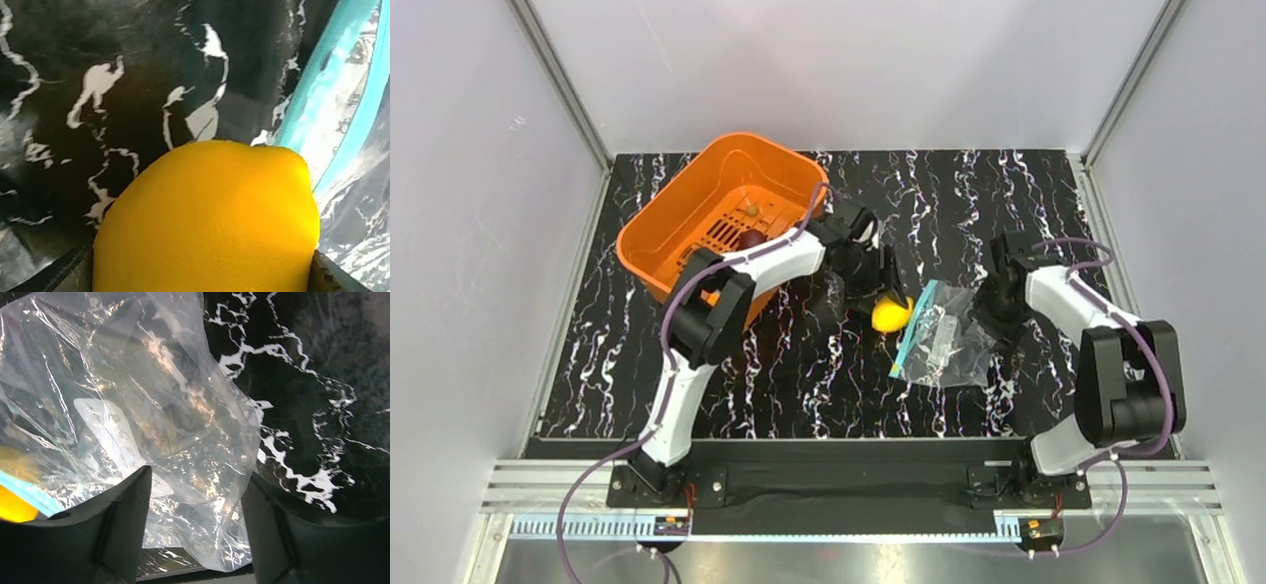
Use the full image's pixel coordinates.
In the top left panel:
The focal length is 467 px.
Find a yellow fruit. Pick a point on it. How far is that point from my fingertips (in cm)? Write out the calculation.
Where the fingertips would meet: pixel (200, 259), depth ≈ 14.9 cm
Yellow fruit: pixel (205, 260), depth ≈ 12.1 cm
Ahead = object depth - fingertip depth = 12.1 - 14.9 = -2.8 cm
Right of the fingertips ≈ 0.2 cm
Down from the fingertips ≈ -0.3 cm
Distance = sqrt(ahead^2 + right^2 + down^2) = sqrt((-2.8)^2 + 0.2^2 + (-0.3)^2) = 2.8 cm
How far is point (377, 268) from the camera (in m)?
0.417
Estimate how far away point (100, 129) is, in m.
0.141
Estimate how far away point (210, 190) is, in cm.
12.4
